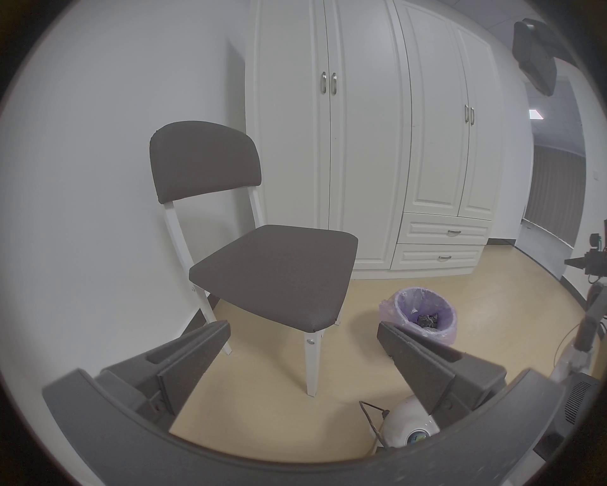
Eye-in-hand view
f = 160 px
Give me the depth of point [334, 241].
It's roughly 0.474m from the lens.

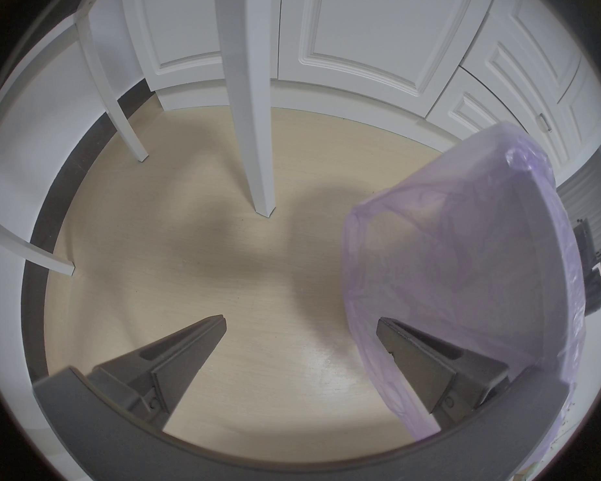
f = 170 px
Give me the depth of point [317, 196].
It's roughly 0.300m from the lens.

